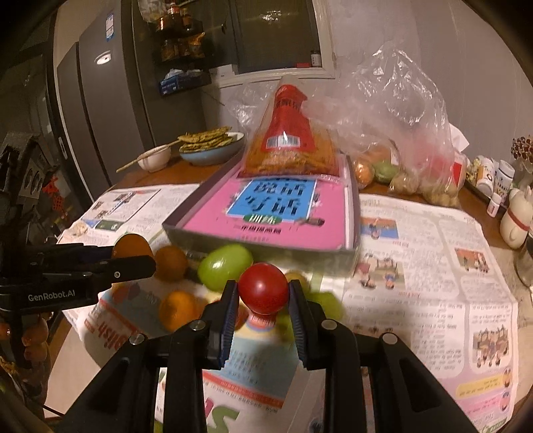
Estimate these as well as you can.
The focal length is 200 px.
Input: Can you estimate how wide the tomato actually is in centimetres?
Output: 2.9 cm.
